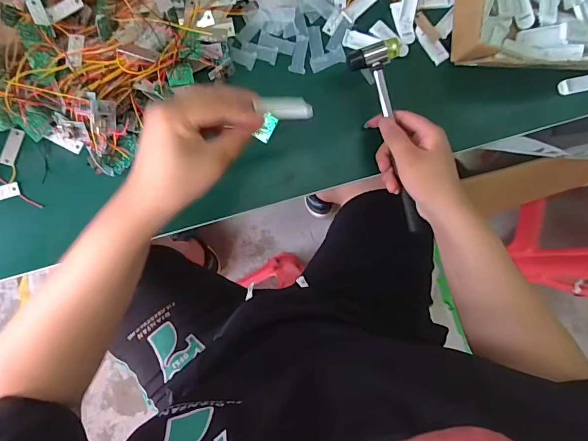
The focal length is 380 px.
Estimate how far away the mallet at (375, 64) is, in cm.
46.9
